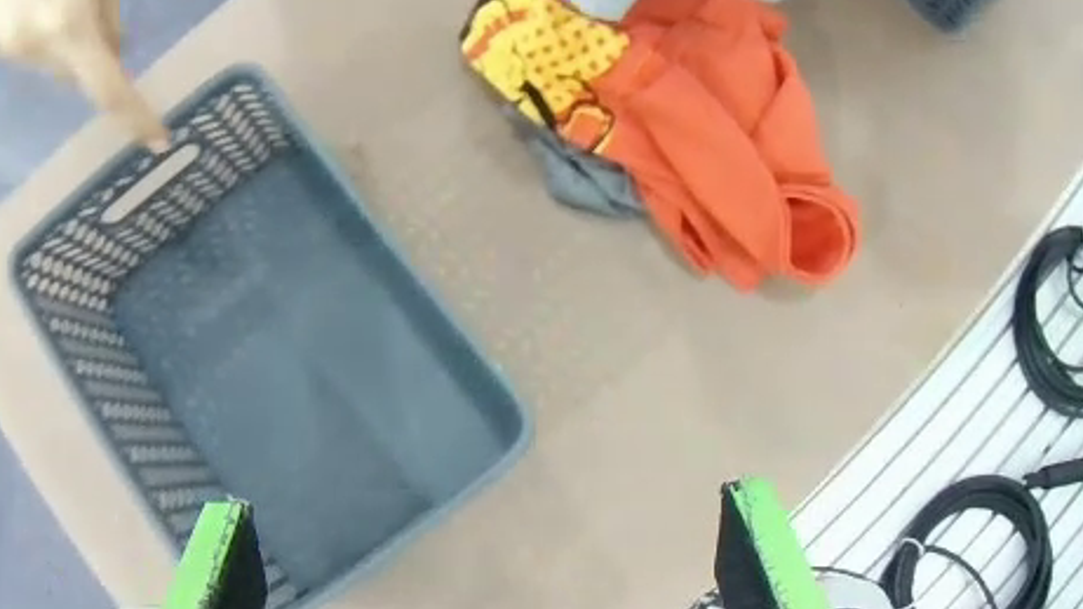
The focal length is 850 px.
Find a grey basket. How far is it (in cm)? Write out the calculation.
Position in the image: (247, 339)
Opposite edges: (108, 169), (402, 542)
Size in the image = sqrt((402 - 108)^2 + (542 - 169)^2) = 475 px
True size: about 32.2 cm
Depth = focal length * true size / size in the image = 850 * 32.2 / 475 = 57.6 cm
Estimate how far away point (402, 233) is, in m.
0.62
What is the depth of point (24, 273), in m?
0.53
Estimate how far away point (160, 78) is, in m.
0.68
